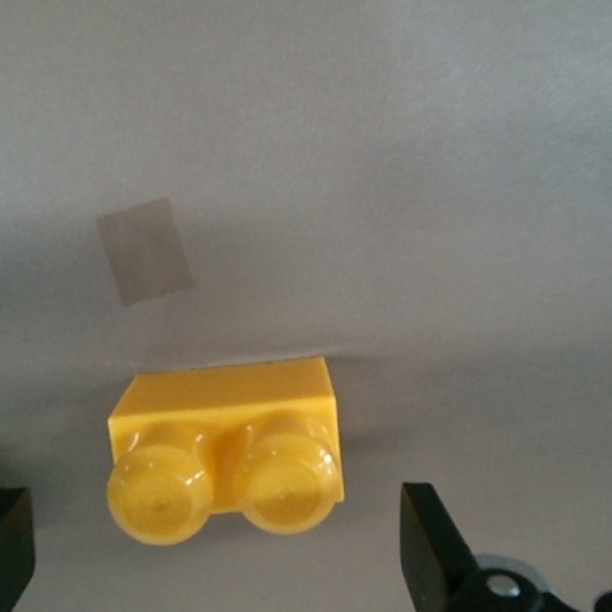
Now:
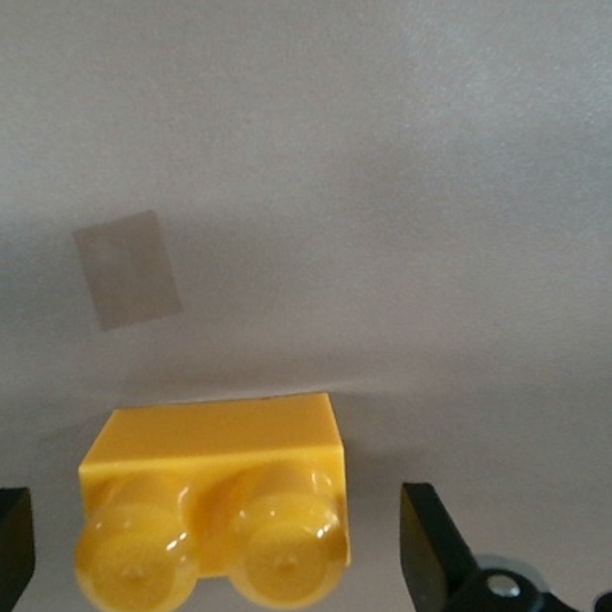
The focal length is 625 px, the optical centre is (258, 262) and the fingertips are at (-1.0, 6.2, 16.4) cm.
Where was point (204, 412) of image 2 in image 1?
[215, 374]
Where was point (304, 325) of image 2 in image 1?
[302, 297]
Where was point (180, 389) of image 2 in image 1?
[193, 356]
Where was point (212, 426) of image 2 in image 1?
[222, 385]
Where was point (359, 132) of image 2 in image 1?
[346, 125]
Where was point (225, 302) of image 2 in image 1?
[231, 278]
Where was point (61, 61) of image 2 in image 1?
[82, 68]
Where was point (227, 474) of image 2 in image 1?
[236, 423]
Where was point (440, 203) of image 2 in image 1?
[420, 185]
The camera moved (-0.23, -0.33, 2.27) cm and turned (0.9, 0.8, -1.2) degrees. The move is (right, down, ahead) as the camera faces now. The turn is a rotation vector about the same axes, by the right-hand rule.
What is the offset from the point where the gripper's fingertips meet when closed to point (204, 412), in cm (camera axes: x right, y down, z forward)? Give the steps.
In image 1: (215, 374)
Lens distortion: small
Corrected for the turn = (215, 374) rotated by (-0.9, -0.8, 1.2) degrees = (204, 383)
Parallax in y = 383 - 412 = -29 px
Pixels from centre = 383 - 262 = 121 px
Depth = (focal length × move down - pixels from centre × move ahead) / parallax = (625 × (-0.33) - 121 × 2.27) / (-29) = (-206.25 - 274.67) / (-29) = -480.92 / (-29) = 16.6 cm
Right of the camera = (x - centre x) × depth / focal length = (204 - 258) × 16.6 / 625 = -1.4 cm
Down from the camera = (y - centre y) × depth / focal length = (412 - 262) × 16.6 / 625 = 4.0 cm
From the fingertips = (right, down, depth) - fingertips = (-1.4, 4.0, 16.6) - (-1.0, 6.2, 16.4) = (-0.4, -2.2, 0.2) cm
Would closing now pinch that exact spot? no
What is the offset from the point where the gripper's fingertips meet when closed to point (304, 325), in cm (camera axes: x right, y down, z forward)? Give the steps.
In image 1: (302, 297)
Lens distortion: small
Corrected for the turn = (302, 297) rotated by (-0.9, -0.8, 1.2) degrees = (292, 308)
Parallax in y = 308 - 325 = -17 px
Pixels from centre = 308 - 262 = 46 px
Depth = (focal length × move down - pixels from centre × move ahead) / parallax = (625 × (-0.33) - 46 × 2.27) / (-17) = (-206.25 - 104.42) / (-17) = -310.67 / (-17) = 18.3 cm
Right of the camera = (x - centre x) × depth / focal length = (304 - 258) × 18.3 / 625 = 1.3 cm
Down from the camera = (y - centre y) × depth / focal length = (325 - 262) × 18.3 / 625 = 1.8 cm
From the fingertips = (right, down, depth) - fingertips = (1.3, 1.8, 18.3) - (-1.0, 6.2, 16.4) = (2.3, -4.4, 1.9) cm
Would closing now pinch that exact spot? no
